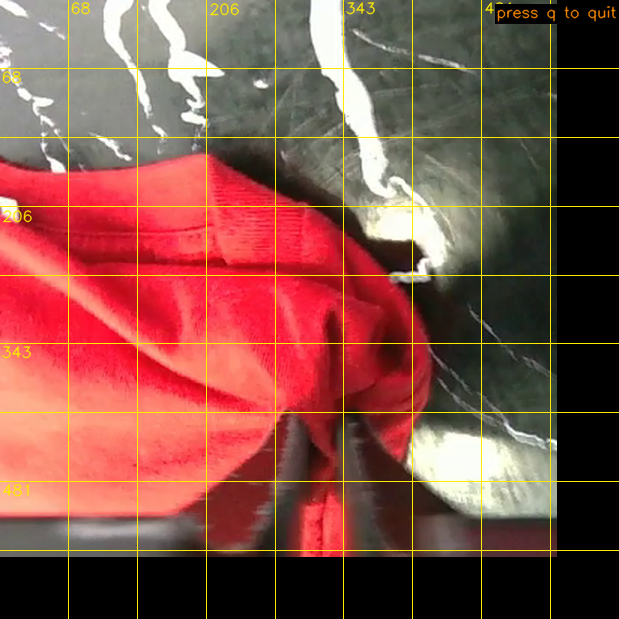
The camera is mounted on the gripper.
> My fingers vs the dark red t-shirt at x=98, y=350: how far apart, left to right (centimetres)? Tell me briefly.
About 5.6 centimeters left.
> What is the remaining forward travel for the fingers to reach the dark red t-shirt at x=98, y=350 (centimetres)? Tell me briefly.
Looks like 1.2 centimeters.
